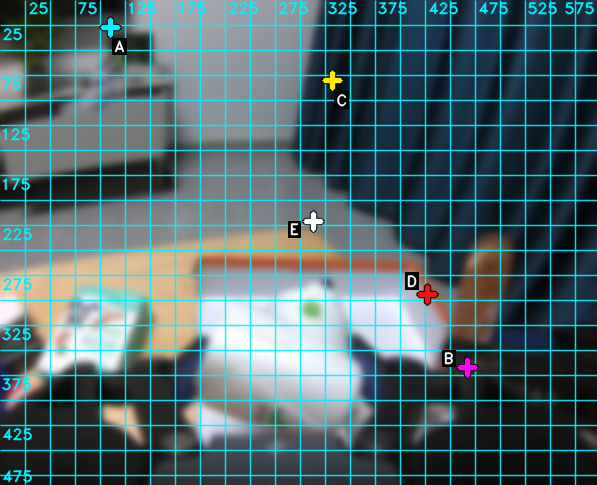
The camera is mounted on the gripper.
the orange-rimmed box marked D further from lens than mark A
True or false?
False
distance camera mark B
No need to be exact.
About 3 inches
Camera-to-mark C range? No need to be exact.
About 49 inches
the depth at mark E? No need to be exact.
About 45 inches
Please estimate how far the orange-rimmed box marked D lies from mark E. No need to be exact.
About 34 inches
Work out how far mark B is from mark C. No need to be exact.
About 53 inches
